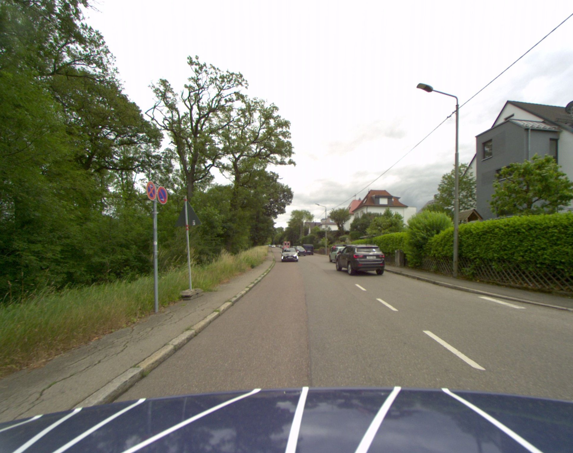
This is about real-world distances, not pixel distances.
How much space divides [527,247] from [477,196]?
21.1m

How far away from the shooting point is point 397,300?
309 inches

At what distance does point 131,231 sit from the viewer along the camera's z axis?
21.2 m

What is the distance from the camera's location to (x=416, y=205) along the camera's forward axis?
55821mm

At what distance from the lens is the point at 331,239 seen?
2310 inches

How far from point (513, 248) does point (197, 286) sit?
34.6ft

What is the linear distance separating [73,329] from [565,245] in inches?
453

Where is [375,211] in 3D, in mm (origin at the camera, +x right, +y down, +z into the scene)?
(16816, -2664, 50289)

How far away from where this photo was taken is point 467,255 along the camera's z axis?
1057 centimetres

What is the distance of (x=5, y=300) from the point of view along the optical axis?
11.7 m

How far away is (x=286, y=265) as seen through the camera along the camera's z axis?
23.2m

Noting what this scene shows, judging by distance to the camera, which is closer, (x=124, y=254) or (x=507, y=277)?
(x=507, y=277)

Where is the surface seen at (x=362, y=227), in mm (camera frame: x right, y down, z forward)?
(13970, 250, 48841)

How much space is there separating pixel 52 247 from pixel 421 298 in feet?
57.4

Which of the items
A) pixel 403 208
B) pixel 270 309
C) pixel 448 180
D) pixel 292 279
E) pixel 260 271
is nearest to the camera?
pixel 270 309

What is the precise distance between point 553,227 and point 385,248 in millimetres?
13341

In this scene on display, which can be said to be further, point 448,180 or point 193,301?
point 448,180

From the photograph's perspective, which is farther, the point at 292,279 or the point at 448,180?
the point at 448,180

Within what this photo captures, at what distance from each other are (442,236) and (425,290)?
4.47 metres

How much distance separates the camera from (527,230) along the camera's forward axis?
8.08 m

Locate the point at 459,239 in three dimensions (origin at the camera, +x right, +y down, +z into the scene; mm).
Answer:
(7482, 568, 11159)

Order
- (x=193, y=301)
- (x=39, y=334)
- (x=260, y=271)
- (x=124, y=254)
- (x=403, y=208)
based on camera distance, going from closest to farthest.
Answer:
(x=39, y=334) < (x=193, y=301) < (x=260, y=271) < (x=124, y=254) < (x=403, y=208)

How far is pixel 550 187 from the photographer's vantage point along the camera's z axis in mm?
9949
